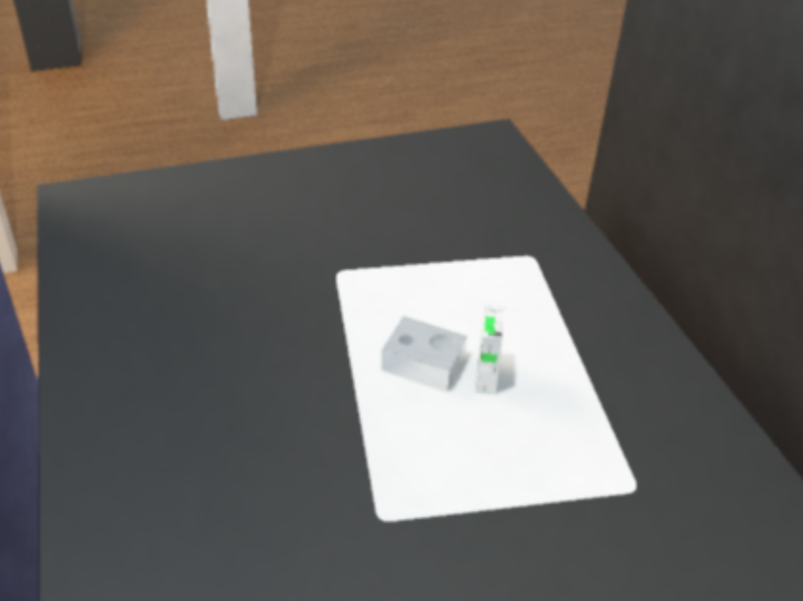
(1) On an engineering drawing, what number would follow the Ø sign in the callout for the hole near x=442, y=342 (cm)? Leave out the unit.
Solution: 3.0
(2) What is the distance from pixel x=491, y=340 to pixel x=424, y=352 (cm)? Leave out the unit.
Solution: 8.8
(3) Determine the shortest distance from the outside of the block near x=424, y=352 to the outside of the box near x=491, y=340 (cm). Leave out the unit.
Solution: 1.4
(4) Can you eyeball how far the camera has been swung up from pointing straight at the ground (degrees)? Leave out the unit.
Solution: 48
